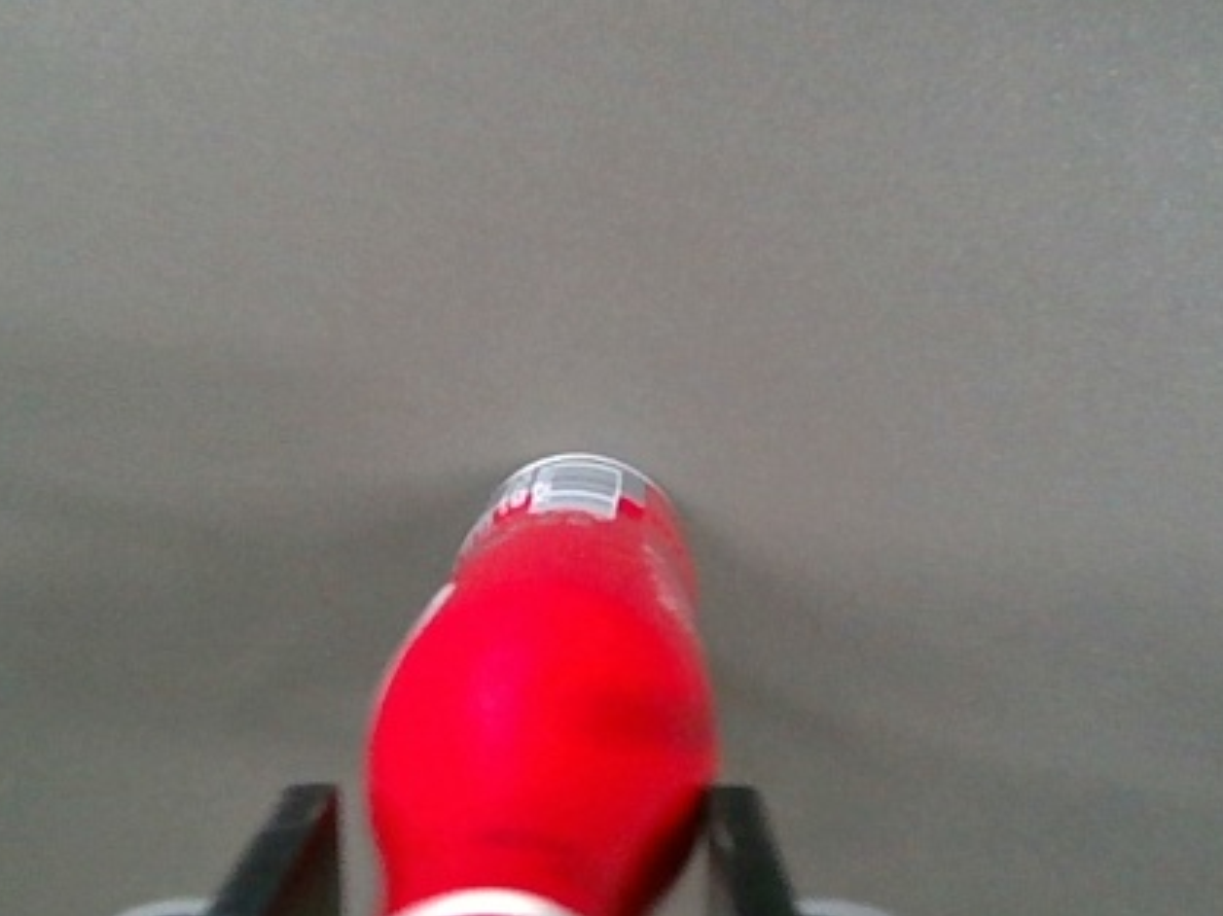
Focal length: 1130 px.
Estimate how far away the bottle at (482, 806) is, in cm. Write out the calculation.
Physical size ≈ 3.9 cm
Edge pixels: (369, 791), (693, 835)
Apparent size = √((693 - 369)² + (835 - 791)²) = 327 px
Distance from the camera = focal length · physical size / apparent size = 1130 · 3.9 / 327 = 13.5 cm
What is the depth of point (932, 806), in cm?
27.8
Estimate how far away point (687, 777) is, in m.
0.139
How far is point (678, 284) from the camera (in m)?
0.257
